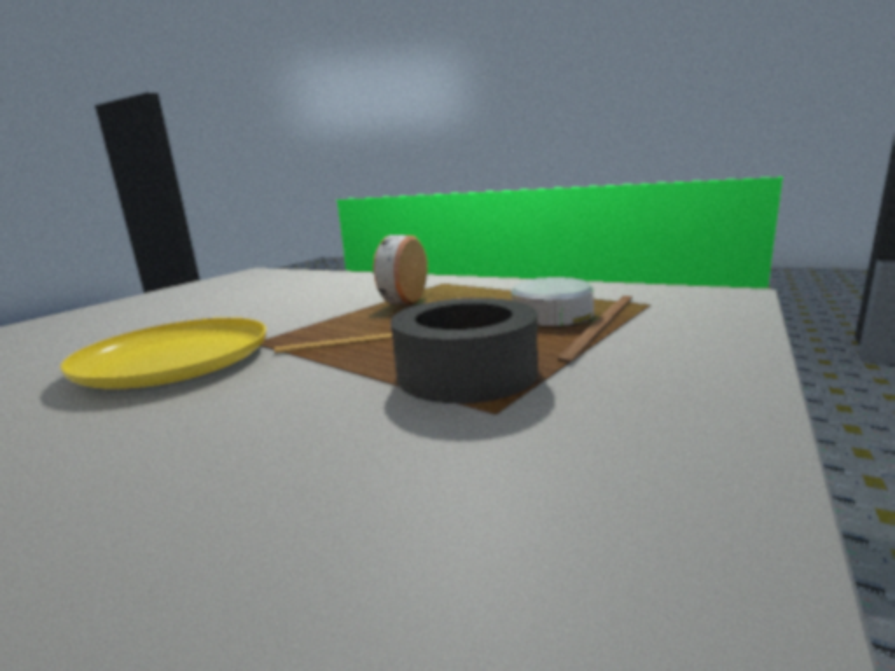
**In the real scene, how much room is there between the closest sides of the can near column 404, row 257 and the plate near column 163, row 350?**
5.5 inches

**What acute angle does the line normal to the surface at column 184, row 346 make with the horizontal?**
89 deg

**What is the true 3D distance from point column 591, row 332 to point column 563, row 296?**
1.8 inches

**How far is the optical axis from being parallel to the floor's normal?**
72 deg

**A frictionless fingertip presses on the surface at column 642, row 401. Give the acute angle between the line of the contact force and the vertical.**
0 deg

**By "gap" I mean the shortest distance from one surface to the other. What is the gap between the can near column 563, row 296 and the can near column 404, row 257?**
5.3 inches

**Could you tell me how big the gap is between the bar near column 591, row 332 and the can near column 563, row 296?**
0.3 inches

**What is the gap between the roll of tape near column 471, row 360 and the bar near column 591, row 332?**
0.8 inches

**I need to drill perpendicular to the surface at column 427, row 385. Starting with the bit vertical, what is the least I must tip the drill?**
90 deg

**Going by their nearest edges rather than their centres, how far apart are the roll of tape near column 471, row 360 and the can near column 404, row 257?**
6.3 inches

